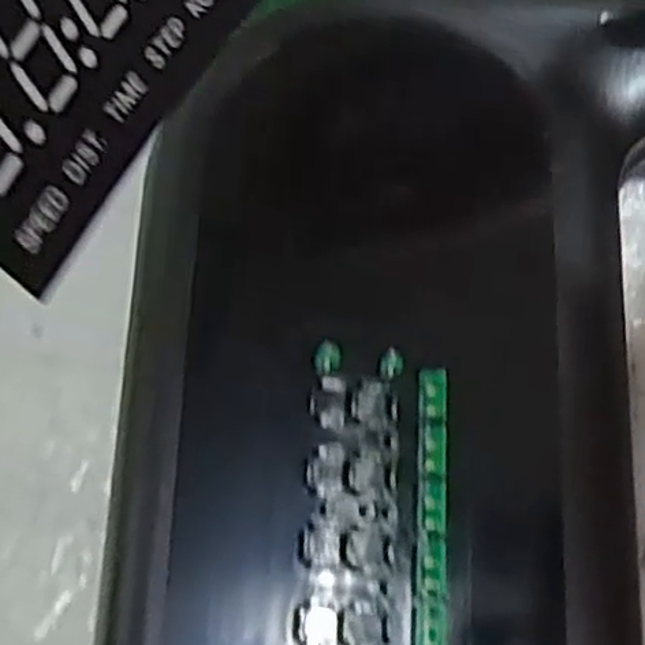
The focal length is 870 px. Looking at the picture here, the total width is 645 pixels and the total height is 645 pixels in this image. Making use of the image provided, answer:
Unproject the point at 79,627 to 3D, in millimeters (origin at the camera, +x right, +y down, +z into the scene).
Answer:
(-71, 93, 275)

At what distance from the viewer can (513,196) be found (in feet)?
1.084

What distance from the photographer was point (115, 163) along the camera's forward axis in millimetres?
185

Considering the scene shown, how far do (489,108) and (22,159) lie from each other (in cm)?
19.6

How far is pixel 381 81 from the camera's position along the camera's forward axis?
32.7 cm

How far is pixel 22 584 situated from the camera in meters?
0.282

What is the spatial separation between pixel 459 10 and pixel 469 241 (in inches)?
3.55

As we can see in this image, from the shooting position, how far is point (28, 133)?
0.170m

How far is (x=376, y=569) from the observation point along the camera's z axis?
8.47 inches

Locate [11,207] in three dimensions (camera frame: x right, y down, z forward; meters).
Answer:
(-0.052, -0.019, 0.168)

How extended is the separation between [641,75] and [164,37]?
0.150m

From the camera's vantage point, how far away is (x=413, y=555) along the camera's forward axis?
21.6cm

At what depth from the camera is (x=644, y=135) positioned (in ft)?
0.865

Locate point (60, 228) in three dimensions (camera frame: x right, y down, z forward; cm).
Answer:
(-4.6, -1.6, 17.7)

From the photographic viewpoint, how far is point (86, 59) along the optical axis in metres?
0.178
